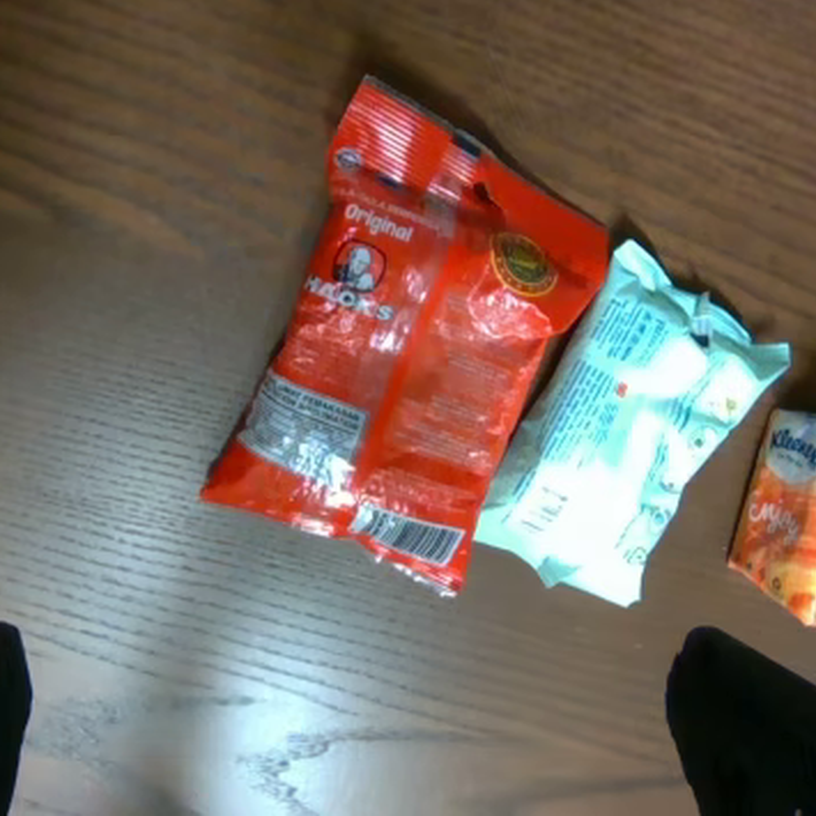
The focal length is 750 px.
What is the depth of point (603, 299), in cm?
28.2
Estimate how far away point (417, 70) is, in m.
0.276
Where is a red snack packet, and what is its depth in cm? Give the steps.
Location: (458, 267)
Opposite edges: (341, 535), (489, 154)
Span in pixels = sqrt((489 - 341)^2 + (535 - 154)^2) = 409 px
Physical span: about 15.0 cm
Distance from the camera = focal length * physical span / span in pixels = 750 * 15.0 / 409 = 27.5 cm
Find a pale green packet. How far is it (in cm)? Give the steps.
Location: (663, 380)
Opposite edges: (535, 565), (707, 299)
Span in pixels = sqrt((707 - 535)^2 + (565 - 299)^2) = 317 px
Physical span: about 12.6 cm
Distance from the camera = focal length * physical span / span in pixels = 750 * 12.6 / 317 = 29.8 cm
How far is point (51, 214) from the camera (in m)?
0.278
